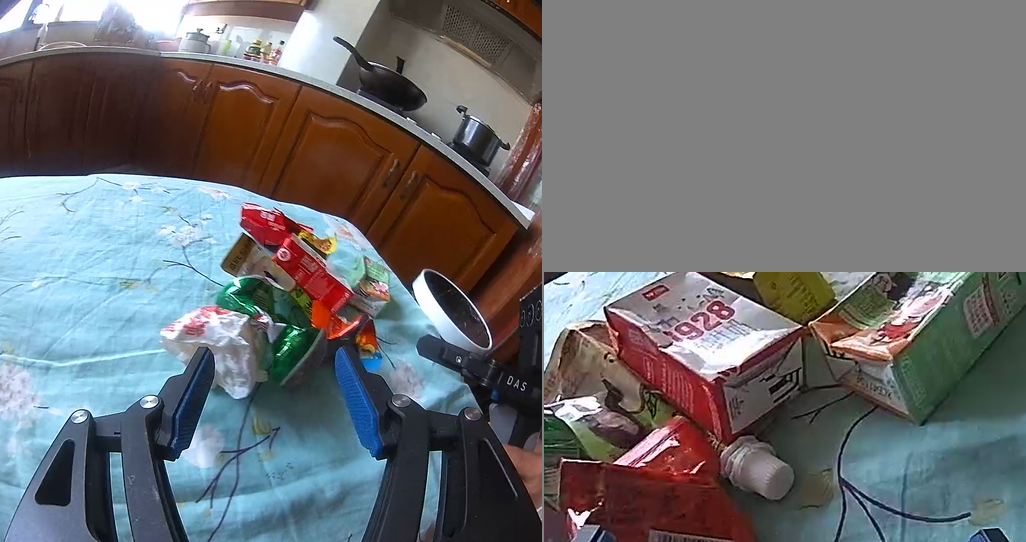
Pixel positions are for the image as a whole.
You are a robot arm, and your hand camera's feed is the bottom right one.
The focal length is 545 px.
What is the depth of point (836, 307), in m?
0.201
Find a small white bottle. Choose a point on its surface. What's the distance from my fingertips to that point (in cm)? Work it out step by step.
Where the fingertips would meet: pixel (789, 536), depth ≈ 12.9 cm
Small white bottle: pixel (757, 471), depth ≈ 19.0 cm
Forward = object depth − fingertip depth = 19.0 − 12.9 = 6.1 cm
Right of the fingertips ≈ -1.1 cm
Down from the fingertips ≈ -0.7 cm
Total distance = √(forward² + right² + down²) = √(6.1² + (-1.1)² + (-0.7)²) = 6.2 cm
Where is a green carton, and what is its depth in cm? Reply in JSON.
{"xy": [936, 312], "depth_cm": 17.4}
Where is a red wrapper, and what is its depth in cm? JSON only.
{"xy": [668, 533], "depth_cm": 16.2}
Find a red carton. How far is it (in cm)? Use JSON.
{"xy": [713, 348], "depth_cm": 20.3}
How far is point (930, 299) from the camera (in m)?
0.184
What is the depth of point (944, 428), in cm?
17.7
